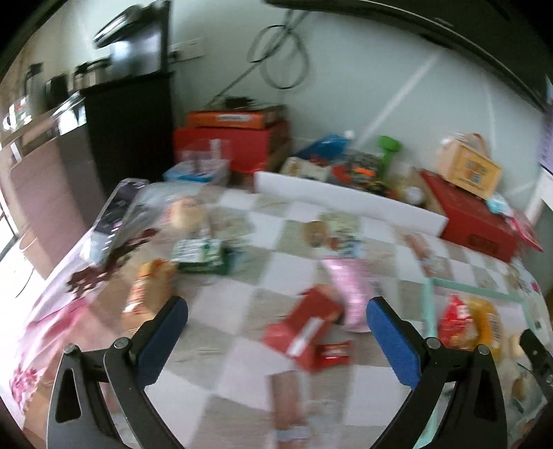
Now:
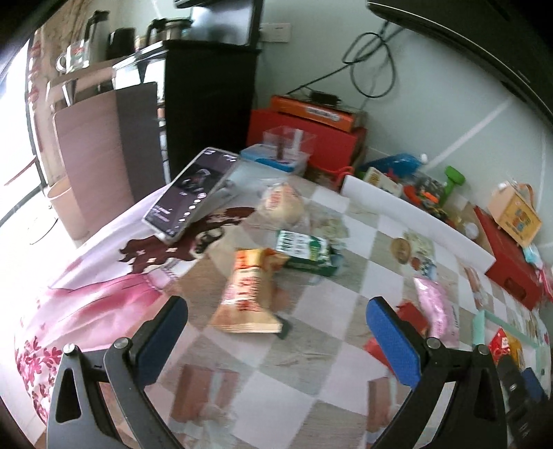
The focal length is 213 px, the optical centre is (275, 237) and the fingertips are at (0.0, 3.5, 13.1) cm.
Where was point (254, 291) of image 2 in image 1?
[142, 297]
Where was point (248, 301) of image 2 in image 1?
[139, 305]
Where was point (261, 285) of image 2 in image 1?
[149, 291]
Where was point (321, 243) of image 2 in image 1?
[213, 244]
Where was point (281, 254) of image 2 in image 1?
[170, 261]
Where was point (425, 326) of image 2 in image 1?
[337, 311]
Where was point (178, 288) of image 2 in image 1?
[98, 304]
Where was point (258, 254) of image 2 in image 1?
[147, 266]
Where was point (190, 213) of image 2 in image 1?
[112, 240]
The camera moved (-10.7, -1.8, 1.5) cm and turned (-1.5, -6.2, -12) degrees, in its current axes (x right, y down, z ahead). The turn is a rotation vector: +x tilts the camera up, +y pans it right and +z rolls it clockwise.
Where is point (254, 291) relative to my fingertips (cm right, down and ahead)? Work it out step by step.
Match in image 1: (142, 297)
Lens distortion: too large to triangulate
Depth ≈ 17.8 cm
Right of the camera = (x - centre x) · depth / focal length = (254 - 275) · 17.8 / 213 = -1.8 cm
Down from the camera = (y - centre y) · depth / focal length = (291 - 237) · 17.8 / 213 = 4.5 cm
Offset = (right, down, depth) - fingertips = (-1.8, 4.5, 17.8) - (0.0, 3.5, 13.1) = (-1.8, 1.0, 4.7) cm
Between the fingers? no
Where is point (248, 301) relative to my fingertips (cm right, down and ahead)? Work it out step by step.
Match in image 1: (139, 305)
Lens distortion: too large to triangulate
Depth ≈ 17.3 cm
Right of the camera = (x - centre x) · depth / focal length = (248 - 275) · 17.3 / 213 = -2.2 cm
Down from the camera = (y - centre y) · depth / focal length = (301 - 237) · 17.3 / 213 = 5.2 cm
Offset = (right, down, depth) - fingertips = (-2.2, 5.2, 17.3) - (0.0, 3.5, 13.1) = (-2.2, 1.7, 4.2) cm
Between the fingers? no
